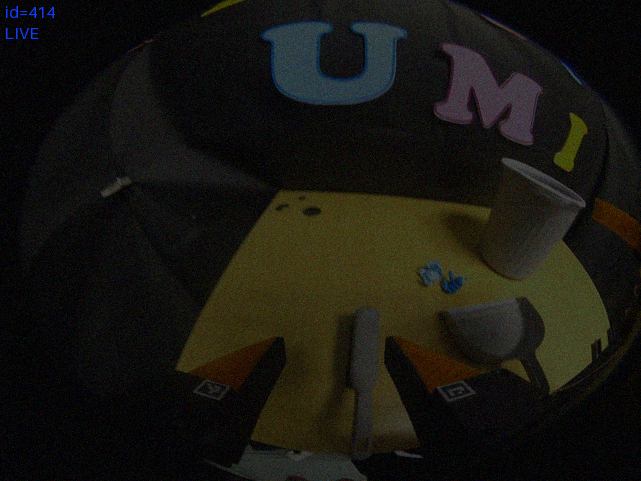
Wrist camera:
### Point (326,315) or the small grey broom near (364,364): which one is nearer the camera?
the small grey broom near (364,364)

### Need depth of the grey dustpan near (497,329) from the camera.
22.7 centimeters

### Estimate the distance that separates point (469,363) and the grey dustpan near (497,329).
7.9 centimeters

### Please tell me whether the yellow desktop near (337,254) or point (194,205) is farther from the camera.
point (194,205)

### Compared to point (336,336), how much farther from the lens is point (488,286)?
4.9 centimeters

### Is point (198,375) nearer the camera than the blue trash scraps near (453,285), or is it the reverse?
point (198,375)

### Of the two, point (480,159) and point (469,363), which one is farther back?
point (480,159)

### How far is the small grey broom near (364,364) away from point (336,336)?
8.7 centimeters

